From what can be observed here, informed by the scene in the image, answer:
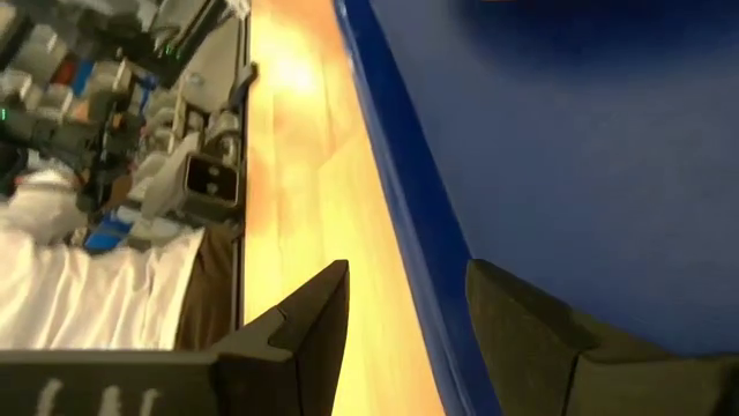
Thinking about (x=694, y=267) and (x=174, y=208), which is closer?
(x=694, y=267)

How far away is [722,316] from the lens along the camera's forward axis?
0.10m

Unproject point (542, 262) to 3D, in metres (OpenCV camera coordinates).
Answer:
(0.062, 0.019, 0.135)

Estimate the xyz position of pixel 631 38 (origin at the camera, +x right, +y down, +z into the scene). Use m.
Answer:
(0.096, -0.063, 0.136)

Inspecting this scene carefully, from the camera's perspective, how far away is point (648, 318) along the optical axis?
0.11 metres

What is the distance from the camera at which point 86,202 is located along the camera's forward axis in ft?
1.88

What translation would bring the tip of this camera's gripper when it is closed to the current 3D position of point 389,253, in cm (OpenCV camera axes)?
(-0.1, 0.3, 7.7)

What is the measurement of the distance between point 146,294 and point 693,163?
76.7 centimetres

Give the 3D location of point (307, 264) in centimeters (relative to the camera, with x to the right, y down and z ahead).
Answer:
(-3.8, 3.3, 23.0)

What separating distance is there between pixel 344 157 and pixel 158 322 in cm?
58.2

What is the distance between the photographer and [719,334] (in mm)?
97

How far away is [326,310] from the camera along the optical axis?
2.95 inches

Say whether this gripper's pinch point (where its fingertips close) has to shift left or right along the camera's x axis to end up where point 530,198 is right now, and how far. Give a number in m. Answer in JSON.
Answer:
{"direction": "right", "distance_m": 0.052}

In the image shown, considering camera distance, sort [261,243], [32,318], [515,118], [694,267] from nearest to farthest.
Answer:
[694,267], [515,118], [261,243], [32,318]

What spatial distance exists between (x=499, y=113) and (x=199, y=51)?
1.979 ft

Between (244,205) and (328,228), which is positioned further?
(244,205)

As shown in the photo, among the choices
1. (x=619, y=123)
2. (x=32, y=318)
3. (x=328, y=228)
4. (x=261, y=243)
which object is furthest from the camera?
(x=32, y=318)

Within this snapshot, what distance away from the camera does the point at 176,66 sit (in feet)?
2.02

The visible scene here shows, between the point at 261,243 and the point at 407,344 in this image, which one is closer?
the point at 407,344

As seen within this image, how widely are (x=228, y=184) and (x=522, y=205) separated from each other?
0.26 metres

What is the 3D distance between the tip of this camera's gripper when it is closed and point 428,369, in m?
0.06

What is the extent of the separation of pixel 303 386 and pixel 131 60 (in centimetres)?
69.0

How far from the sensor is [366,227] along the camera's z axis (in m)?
0.20

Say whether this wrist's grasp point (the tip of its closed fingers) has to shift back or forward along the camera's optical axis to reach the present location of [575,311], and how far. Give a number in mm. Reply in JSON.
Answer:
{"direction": "back", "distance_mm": 38}

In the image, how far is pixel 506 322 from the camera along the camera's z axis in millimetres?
81

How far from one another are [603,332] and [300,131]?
0.26 m

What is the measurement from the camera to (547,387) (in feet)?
0.22
